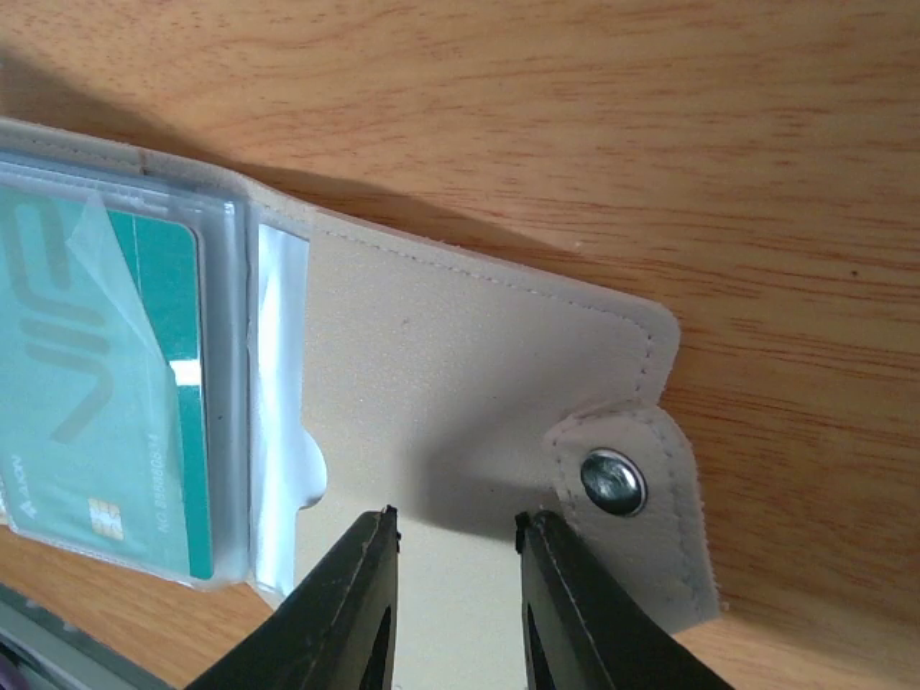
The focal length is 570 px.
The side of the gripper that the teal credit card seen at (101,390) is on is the left.
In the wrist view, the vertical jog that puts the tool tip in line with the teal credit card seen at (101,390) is 1.3 cm up.
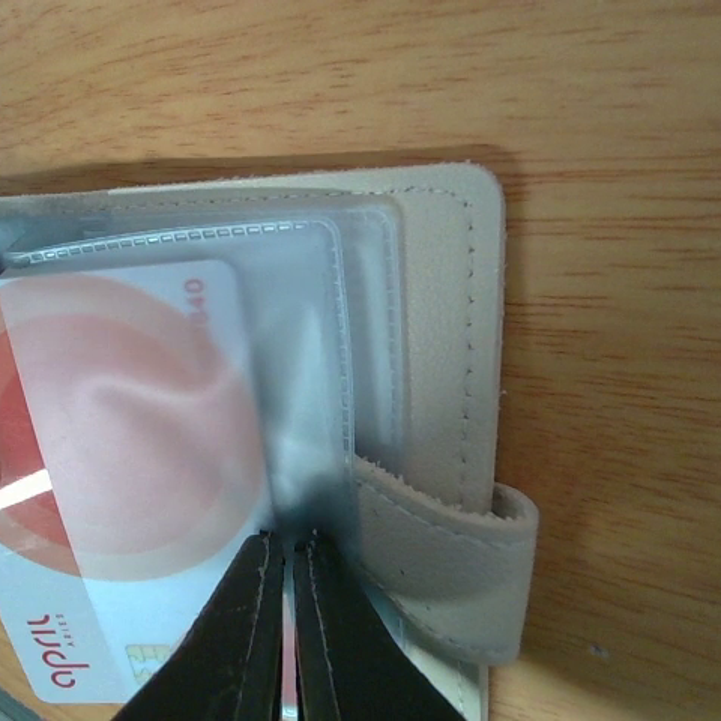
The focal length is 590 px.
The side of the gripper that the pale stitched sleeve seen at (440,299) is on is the right.
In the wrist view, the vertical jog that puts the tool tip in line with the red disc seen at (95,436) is 2.0 cm up.
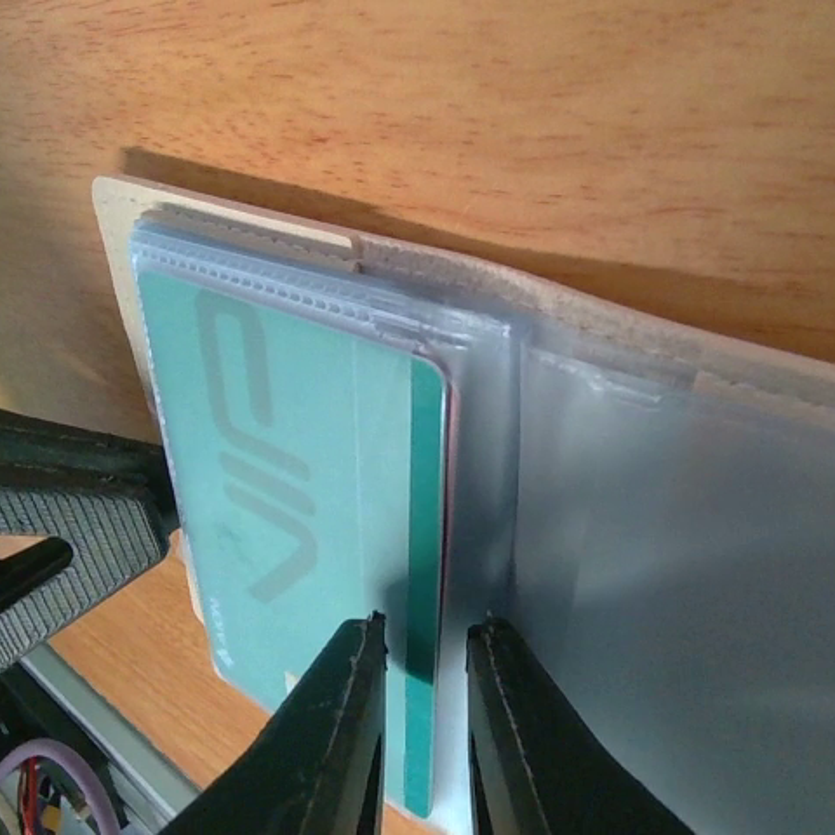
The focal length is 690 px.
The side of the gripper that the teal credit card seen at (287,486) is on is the left.
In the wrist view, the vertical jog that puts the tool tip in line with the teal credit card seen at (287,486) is 1.9 cm up.
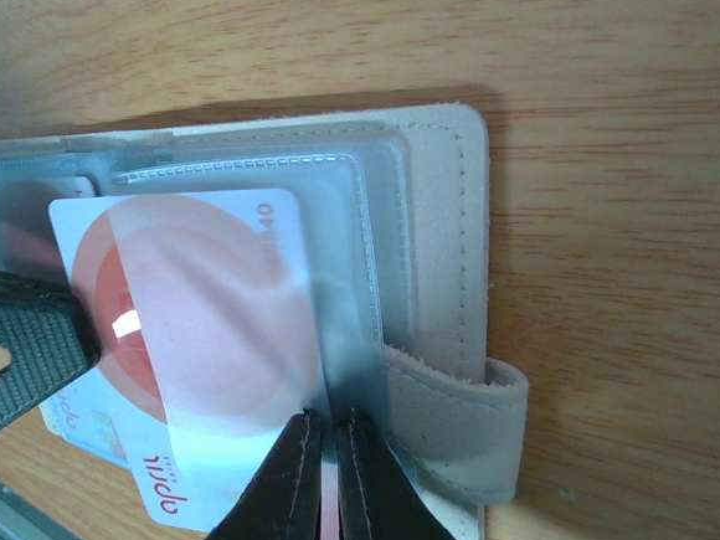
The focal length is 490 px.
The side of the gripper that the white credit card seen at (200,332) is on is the left.
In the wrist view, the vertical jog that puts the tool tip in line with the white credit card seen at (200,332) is 2.0 cm up.
